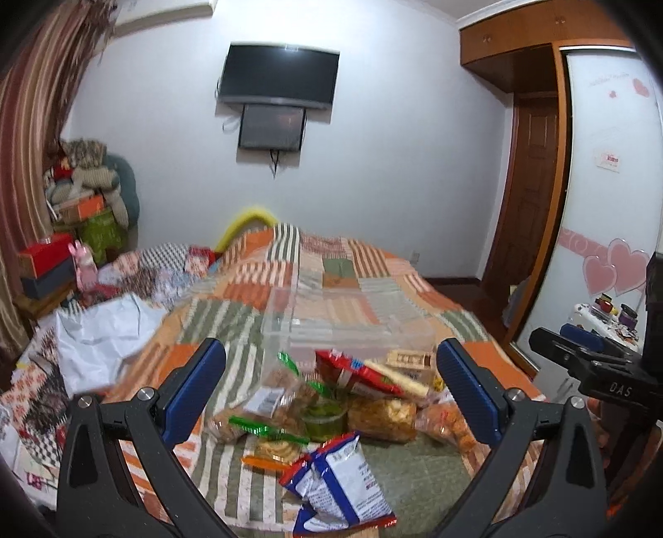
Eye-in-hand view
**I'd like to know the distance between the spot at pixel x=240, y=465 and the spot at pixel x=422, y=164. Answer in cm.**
Approx. 201.4 centimeters.

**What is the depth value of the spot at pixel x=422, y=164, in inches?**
Approx. 69.1 inches.

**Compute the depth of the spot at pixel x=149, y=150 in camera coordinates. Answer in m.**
Approx. 1.247 meters.

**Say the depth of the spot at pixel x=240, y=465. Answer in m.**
Approx. 0.188 meters.

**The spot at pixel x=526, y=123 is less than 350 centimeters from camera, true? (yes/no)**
Yes.

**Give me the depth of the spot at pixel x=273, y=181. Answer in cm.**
Approx. 156.9 centimeters.

